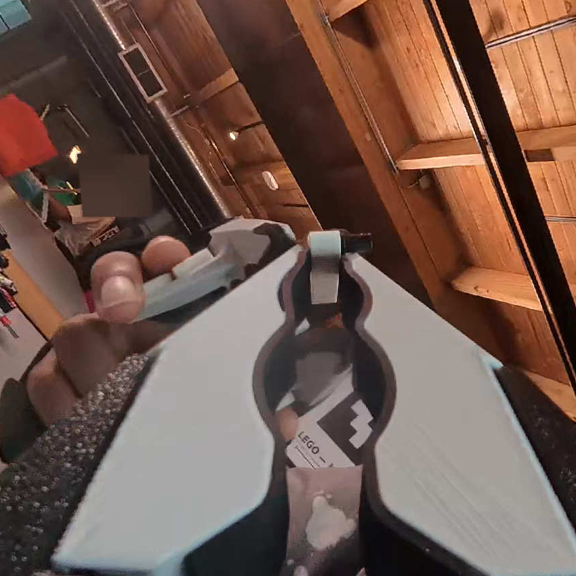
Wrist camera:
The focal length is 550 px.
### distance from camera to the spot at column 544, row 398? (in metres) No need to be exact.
0.08 m.

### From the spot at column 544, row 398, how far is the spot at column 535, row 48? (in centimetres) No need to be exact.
362 cm.

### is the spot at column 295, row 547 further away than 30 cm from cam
Yes.

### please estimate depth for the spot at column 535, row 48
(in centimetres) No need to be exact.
312 cm.

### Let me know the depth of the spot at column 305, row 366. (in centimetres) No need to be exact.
19 cm.

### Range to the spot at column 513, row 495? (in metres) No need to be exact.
0.07 m.

